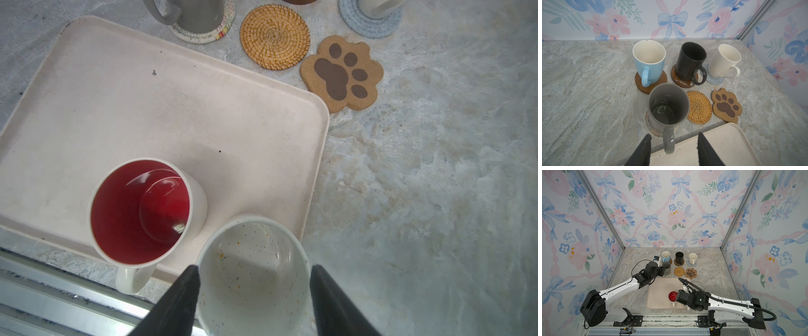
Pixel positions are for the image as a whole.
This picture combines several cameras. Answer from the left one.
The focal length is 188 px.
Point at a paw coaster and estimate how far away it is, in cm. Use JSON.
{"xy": [342, 72], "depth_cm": 28.1}
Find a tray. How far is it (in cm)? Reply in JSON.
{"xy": [145, 101], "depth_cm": 25.7}
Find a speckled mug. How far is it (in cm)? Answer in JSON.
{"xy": [250, 247], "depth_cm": 22.8}
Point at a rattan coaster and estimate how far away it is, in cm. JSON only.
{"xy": [275, 36], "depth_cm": 28.6}
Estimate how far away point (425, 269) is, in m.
0.247
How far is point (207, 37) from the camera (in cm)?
27.7
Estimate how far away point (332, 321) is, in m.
0.069
